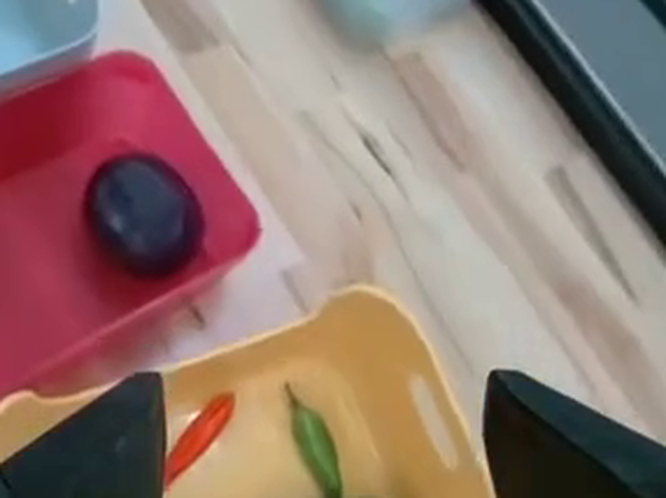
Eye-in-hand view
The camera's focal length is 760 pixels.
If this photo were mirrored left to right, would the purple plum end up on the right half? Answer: yes
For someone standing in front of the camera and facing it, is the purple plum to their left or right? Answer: right
